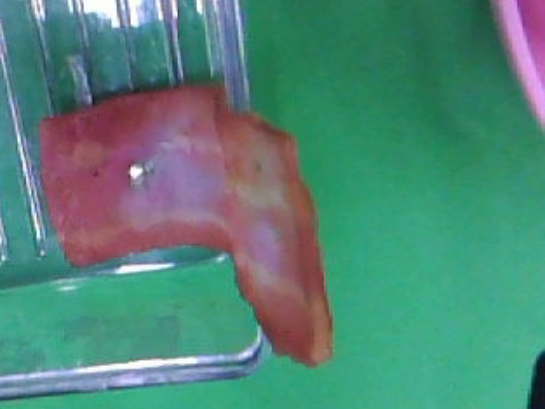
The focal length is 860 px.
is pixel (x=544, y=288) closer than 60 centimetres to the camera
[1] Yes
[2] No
1
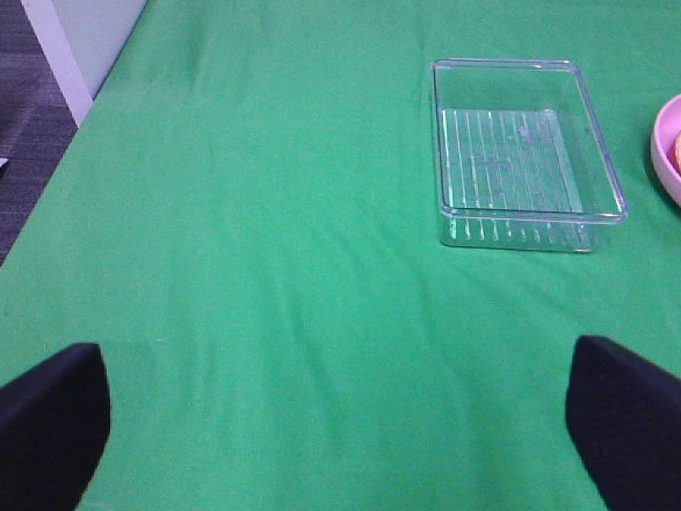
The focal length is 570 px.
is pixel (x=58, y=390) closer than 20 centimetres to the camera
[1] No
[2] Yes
2
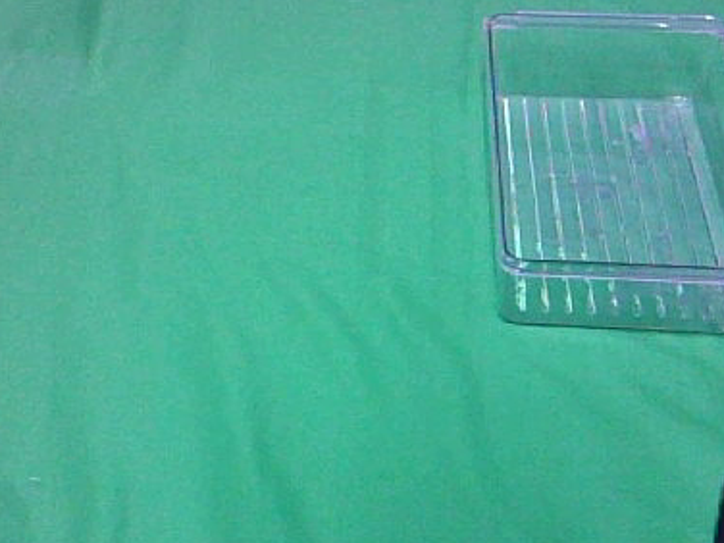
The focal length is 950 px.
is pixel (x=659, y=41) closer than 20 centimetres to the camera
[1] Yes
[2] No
2
